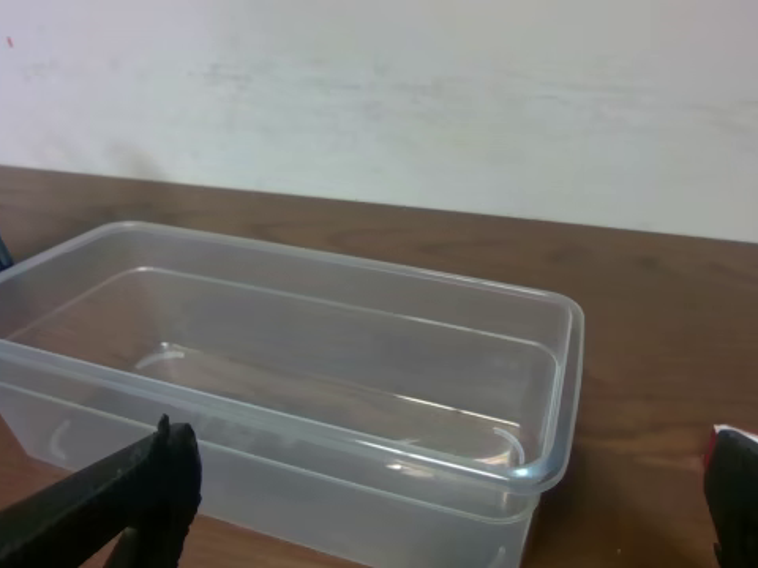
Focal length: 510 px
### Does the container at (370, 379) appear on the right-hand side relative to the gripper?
no

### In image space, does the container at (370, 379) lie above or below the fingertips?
above

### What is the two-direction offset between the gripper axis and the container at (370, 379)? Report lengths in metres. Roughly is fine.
0.06 m to the left, 0.13 m down

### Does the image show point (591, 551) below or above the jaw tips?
below

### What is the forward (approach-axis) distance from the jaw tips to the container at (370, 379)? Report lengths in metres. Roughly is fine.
0.22 m

